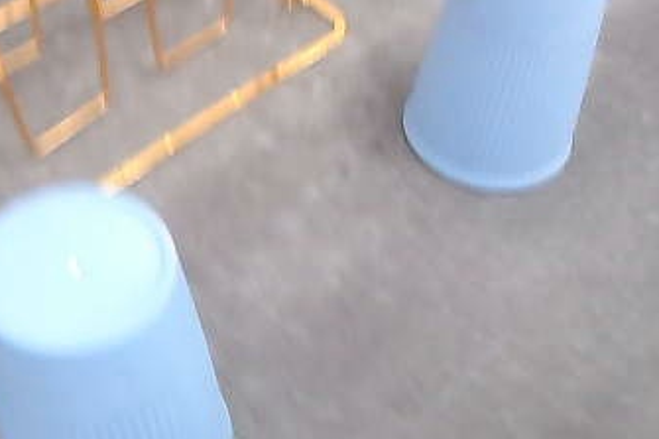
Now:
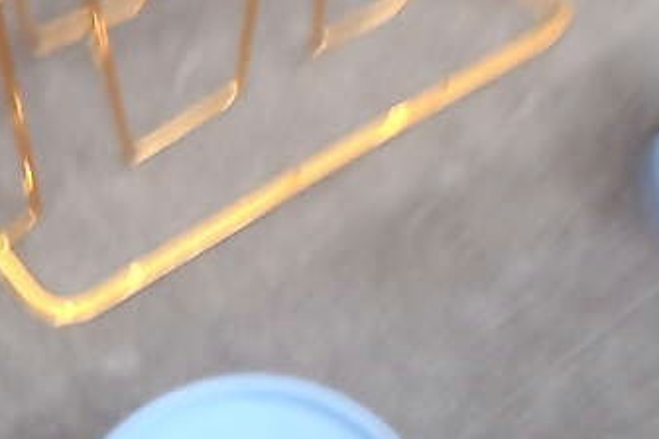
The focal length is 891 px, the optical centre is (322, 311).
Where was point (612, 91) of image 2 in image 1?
[377, 72]
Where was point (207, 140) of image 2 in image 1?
[88, 137]
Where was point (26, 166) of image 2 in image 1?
out of view
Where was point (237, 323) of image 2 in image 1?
hidden
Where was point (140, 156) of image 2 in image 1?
[42, 153]
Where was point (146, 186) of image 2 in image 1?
[47, 170]
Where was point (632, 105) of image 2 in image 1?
[391, 79]
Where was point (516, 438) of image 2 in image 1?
[311, 295]
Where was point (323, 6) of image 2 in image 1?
[164, 40]
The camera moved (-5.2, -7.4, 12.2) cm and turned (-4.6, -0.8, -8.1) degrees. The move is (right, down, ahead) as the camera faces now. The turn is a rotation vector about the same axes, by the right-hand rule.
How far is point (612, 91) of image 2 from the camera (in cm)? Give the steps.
Match in image 1: (377, 72)
Lens distortion: small
With the camera's turn undone = (377, 72) rotated by (4.6, 0.8, 8.1) degrees = (430, 5)
Parallax in x = 430 - 612 = -182 px
Pixels from centre = 430 - 322 = 108 px
Depth = (focal length * move right - pixels from centre * move ahead) / parallax = (891 * (-5.2) - 108 * 12.2) / (-182) = (-4633.2 - 1317.6) / (-182) = -5950.8 / (-182) = 32.7 cm
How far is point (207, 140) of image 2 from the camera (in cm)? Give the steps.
Match in image 1: (88, 137)
Lens distortion: small
With the camera's turn undone = (88, 137) rotated by (4.6, 0.8, 8.1) degrees = (129, 31)
Parallax in y = 31 - 140 = -109 px
Pixels from centre = 31 - 311 = -280 px
Depth = (focal length * move down - pixels from centre * move ahead) / parallax = (891 * (-7.4) - (-280) * 12.2) / (-109) = (-6593.4 - (-3416)) / (-109) = -3177.4 / (-109) = 29.2 cm
